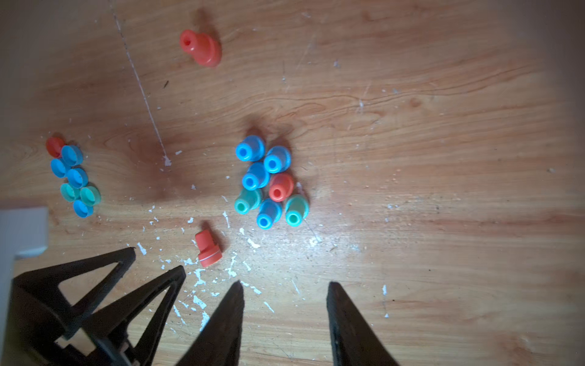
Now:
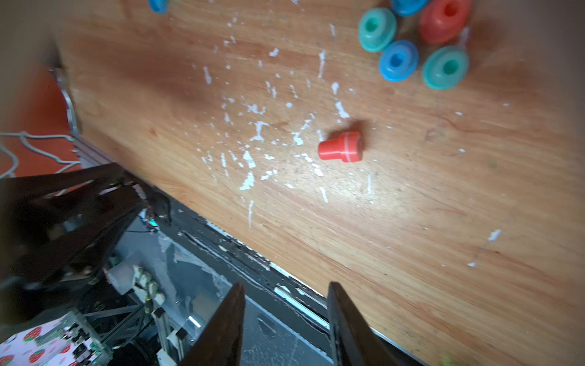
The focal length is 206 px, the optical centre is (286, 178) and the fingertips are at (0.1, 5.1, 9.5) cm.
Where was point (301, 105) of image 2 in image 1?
[224, 248]
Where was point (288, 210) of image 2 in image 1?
[247, 331]
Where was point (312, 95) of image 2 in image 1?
[229, 240]
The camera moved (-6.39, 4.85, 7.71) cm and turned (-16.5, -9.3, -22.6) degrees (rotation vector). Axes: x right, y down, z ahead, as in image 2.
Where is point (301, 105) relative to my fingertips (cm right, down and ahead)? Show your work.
In image 1: (224, 248)
Lens distortion: small, but non-square pixels can throw off triangulation
Estimated depth ≈ 21.5 cm
Right of the camera ≈ 1.6 cm
Down from the camera ≈ -7.1 cm
From the fingertips = (right, down, depth) - fingertips = (1.6, -7.1, 21.5) - (0.1, 5.1, 9.5) = (1.5, -12.2, 12.0) cm
Between the fingers? no
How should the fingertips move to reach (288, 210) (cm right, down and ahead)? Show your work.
In image 1: (247, 331)
Lens distortion: small, but non-square pixels can throw off triangulation
Estimated depth ≈ 27.3 cm
Right of the camera ≈ 0.2 cm
Down from the camera ≈ 3.9 cm
From the fingertips = (right, down, depth) - fingertips = (0.2, 3.9, 27.3) - (0.1, 5.1, 9.5) = (0.1, -1.2, 17.8) cm
Between the fingers? no
